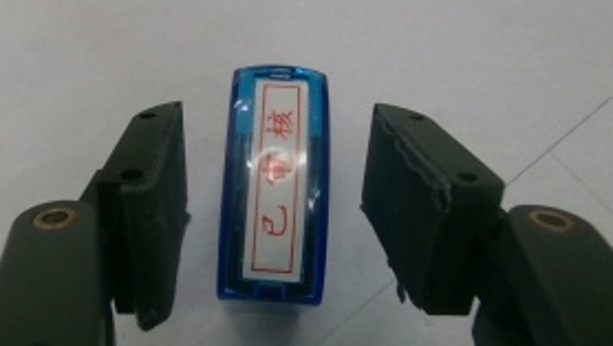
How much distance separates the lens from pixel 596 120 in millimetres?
162

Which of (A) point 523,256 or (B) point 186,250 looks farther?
(B) point 186,250

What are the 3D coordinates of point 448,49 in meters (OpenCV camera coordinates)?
(0.046, -0.040, 0.165)

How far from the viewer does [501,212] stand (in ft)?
0.277

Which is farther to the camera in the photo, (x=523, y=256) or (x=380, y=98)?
(x=380, y=98)

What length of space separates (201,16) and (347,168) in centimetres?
7.1

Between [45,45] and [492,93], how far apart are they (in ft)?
0.481

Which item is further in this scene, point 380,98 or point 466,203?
point 380,98

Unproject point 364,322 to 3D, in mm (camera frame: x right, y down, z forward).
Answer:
(16, 42, 135)

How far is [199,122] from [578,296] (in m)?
0.111

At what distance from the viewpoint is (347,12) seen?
0.166m

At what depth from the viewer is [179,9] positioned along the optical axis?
0.159 metres

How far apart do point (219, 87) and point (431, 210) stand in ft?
0.293

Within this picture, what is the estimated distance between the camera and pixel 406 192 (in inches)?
3.76

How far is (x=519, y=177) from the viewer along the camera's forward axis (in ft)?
0.504

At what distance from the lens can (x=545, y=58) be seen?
16.7 centimetres

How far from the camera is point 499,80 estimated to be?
6.43 inches

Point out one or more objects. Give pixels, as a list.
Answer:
- small blue stamp (278, 197)
